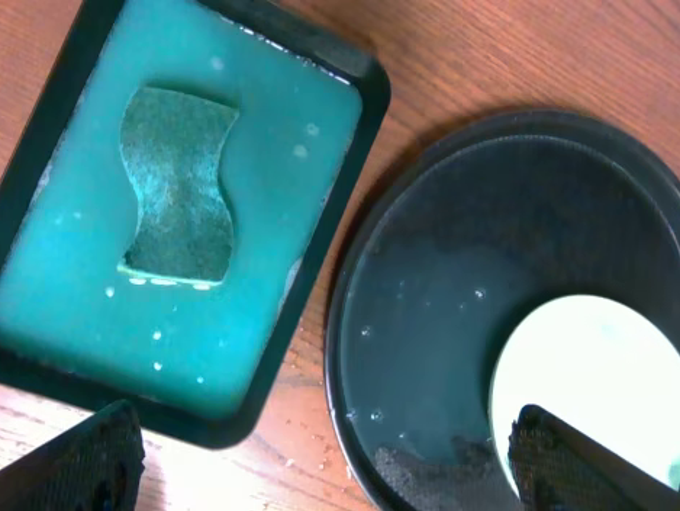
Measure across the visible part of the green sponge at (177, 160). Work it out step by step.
True span ≈ 11.3 cm
Edges: (173, 278), (180, 93)
Span in the image = √((180 − 173)² + (278 − 93)²) = 185 px
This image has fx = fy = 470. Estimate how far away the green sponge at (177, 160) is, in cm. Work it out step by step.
Distance = focal length × true span / span in the image = 470 × 11.3 / 185 = 28.7 cm
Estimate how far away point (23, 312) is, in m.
0.29
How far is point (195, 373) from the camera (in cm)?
32.1
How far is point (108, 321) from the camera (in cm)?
30.7
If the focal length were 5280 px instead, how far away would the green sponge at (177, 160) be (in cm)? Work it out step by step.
Distance = focal length × true span / span in the image = 5280 × 11.3 / 185 = 322.5 cm
